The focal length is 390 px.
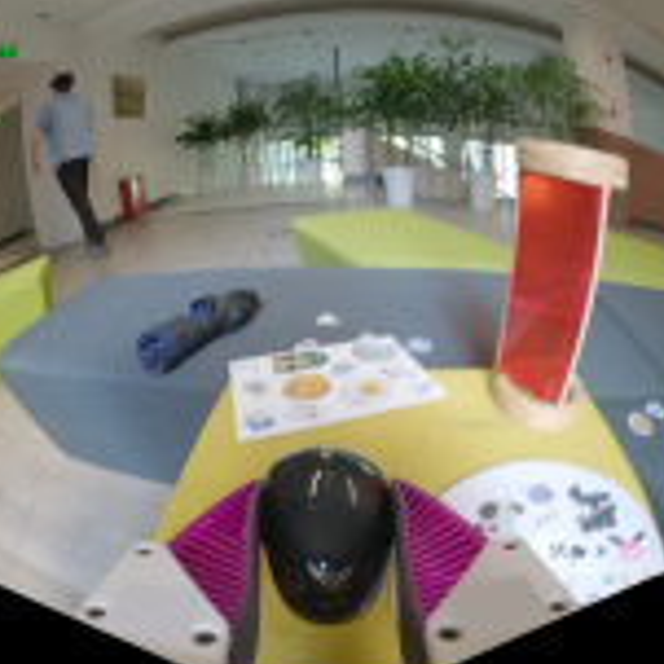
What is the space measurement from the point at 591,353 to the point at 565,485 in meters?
0.365

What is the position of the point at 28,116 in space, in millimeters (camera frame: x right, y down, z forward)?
(-3877, -2832, 3098)

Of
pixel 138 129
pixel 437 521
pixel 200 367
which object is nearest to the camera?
pixel 437 521

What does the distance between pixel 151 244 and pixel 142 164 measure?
268.0cm

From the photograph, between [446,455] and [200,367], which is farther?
[200,367]

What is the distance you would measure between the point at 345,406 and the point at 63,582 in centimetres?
73.4

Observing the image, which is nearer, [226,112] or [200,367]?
[200,367]

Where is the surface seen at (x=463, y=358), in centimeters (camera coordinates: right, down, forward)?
(18.6, 3.6, 51.8)

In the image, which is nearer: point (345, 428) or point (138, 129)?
point (345, 428)

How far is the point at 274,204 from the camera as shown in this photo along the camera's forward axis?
459.5 centimetres

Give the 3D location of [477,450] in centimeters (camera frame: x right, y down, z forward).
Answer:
(12.7, 10.2, 30.8)

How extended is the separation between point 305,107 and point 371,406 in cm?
615.2

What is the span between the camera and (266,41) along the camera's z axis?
5.104m

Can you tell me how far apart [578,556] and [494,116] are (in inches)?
164.78

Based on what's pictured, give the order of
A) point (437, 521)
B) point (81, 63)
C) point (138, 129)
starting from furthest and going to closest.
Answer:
point (138, 129) → point (81, 63) → point (437, 521)

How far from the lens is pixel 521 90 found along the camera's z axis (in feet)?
10.196

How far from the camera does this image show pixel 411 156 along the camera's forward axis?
4.489 metres

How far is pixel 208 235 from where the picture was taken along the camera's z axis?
3.314 meters

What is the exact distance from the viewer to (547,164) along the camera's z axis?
23.5cm

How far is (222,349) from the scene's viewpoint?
582 millimetres

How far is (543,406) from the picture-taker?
31.7 cm

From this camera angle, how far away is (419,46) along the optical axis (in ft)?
15.775
